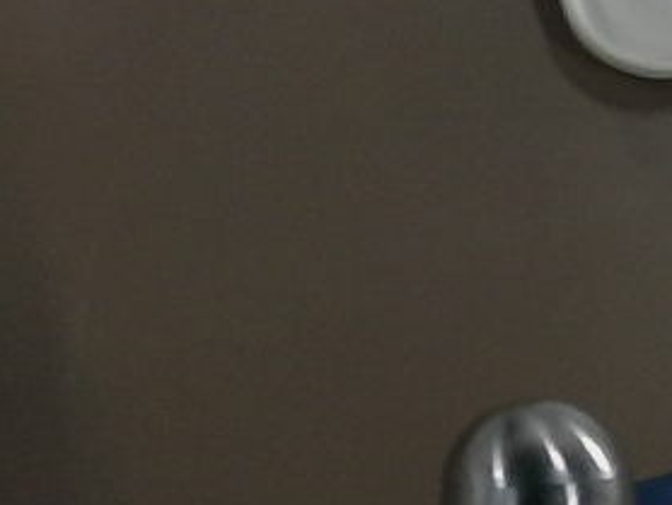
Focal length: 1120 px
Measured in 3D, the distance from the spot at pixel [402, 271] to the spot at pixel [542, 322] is 45 millimeters.
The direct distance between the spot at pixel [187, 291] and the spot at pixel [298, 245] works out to 36 millimeters.
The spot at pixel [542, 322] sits 332 millimeters from the camera.
